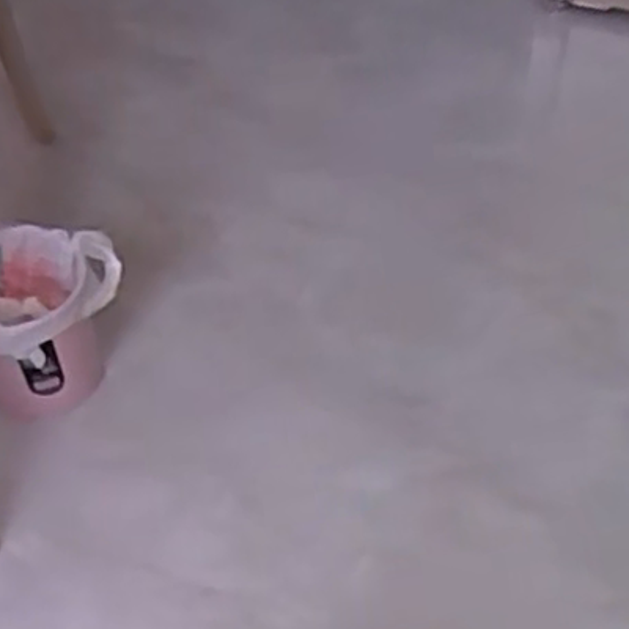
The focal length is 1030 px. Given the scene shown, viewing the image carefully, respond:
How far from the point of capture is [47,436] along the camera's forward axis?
1.72 metres

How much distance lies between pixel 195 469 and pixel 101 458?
169 millimetres

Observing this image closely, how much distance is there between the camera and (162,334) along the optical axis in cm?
174.2

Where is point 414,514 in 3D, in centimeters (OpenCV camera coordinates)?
(14.7, 29.6, 151.2)

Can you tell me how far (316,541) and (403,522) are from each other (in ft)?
0.43

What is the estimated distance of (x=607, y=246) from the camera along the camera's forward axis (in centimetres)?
183.9

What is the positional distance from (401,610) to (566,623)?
0.747ft

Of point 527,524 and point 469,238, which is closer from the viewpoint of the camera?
point 527,524

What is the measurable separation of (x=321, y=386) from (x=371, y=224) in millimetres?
322

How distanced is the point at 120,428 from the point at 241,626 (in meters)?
0.41

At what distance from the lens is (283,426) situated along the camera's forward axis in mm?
1600

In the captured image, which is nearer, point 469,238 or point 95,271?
point 95,271

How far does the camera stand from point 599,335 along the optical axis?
1.69m

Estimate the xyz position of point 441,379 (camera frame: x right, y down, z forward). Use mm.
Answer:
(202, 104, 1645)

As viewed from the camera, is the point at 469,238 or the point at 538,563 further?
the point at 469,238

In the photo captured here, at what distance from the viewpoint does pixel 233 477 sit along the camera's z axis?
1554 millimetres

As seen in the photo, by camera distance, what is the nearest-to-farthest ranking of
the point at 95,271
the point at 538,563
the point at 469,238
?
the point at 538,563
the point at 95,271
the point at 469,238

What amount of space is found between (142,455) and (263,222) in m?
0.48

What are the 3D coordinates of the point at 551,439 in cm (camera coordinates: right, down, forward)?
(36.4, 19.2, 157.2)

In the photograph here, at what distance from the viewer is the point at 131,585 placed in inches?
57.73

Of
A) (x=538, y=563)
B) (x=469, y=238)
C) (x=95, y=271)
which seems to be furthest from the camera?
(x=469, y=238)

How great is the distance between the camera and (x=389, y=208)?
1.83 m

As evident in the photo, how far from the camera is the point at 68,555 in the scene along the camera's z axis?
1512 millimetres
